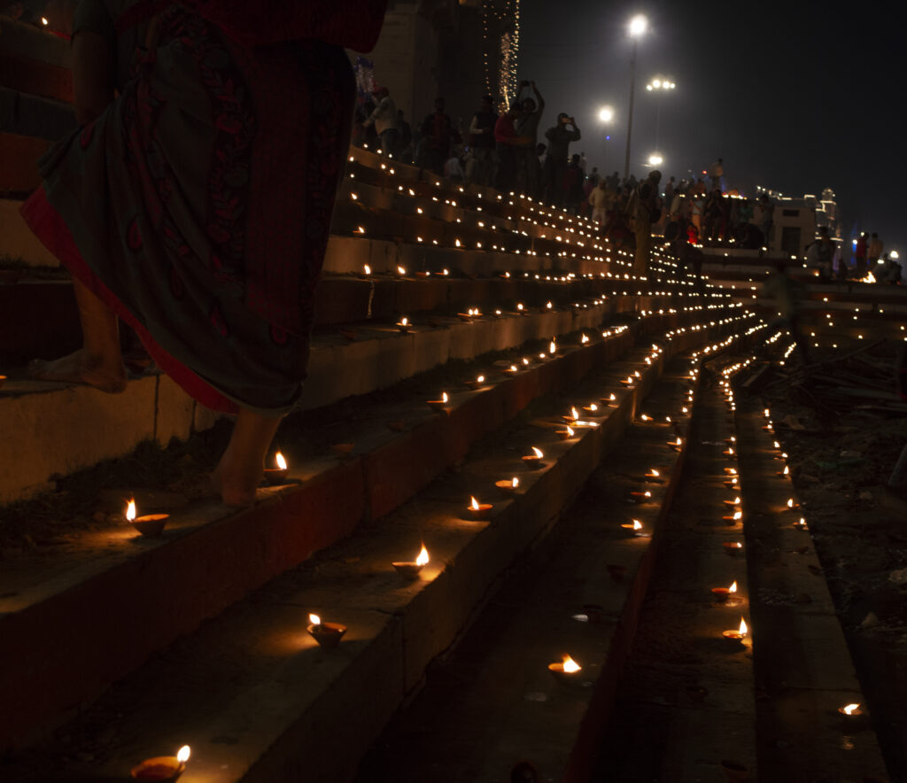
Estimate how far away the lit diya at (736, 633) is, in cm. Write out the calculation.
Opposite edges: (724, 639), (746, 621)
True span ≈ 10.5 cm
Span in pixels = √((746 − 724)² + (639 − 621)²) = 28 px
Focal length ≈ 920 px
Depth = focal length × true span ÷ span in pixels = 920 × 10.5 ÷ 28 = 345.0 cm
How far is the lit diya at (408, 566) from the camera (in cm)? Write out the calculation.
Opposite edges: (396, 572), (428, 551)
True span ≈ 10.7 cm
Span in pixels = √((428 − 396)² + (572 − 551)²) = 38 px
Depth = focal length × true span ÷ span in pixels = 920 × 10.7 ÷ 38 = 259.1 cm
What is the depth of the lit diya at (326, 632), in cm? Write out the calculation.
Opposite edges: (307, 618), (345, 634)
True span ≈ 9.4 cm
Span in pixels = √((345 − 307)² + (634 − 618)²) = 41 px
Depth = focal length × true span ÷ span in pixels = 920 × 9.4 ÷ 41 = 210.9 cm
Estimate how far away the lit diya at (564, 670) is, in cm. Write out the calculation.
Opposite edges: (557, 661), (578, 679)
True span ≈ 7.8 cm
Span in pixels = √((578 − 557)² + (679 − 661)²) = 28 px
Depth = focal length × true span ÷ span in pixels = 920 × 7.8 ÷ 28 = 256.3 cm
